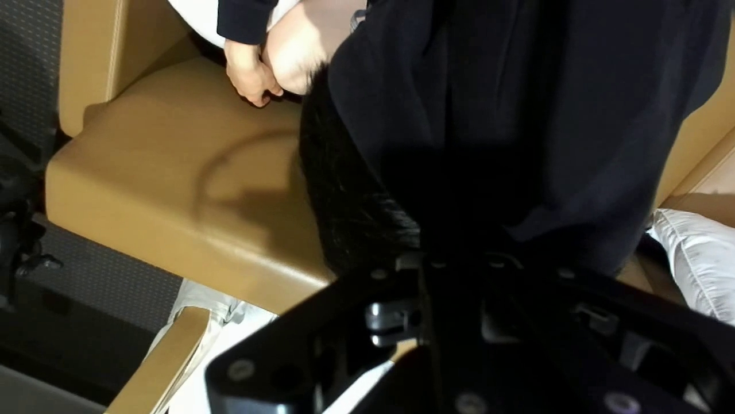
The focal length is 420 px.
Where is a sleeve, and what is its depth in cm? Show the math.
Position in the image: (246, 27)
Edge pixels: (217, 22), (267, 22)
Span in the image = 267 - 217 = 50 px
Physical span ~ 7.3 cm
Depth = focal length * physical span / span in the image = 420 * 7.3 / 50 = 61.3 cm
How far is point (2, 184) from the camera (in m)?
1.12
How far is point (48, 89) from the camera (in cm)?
145.7
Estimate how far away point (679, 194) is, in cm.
98.9
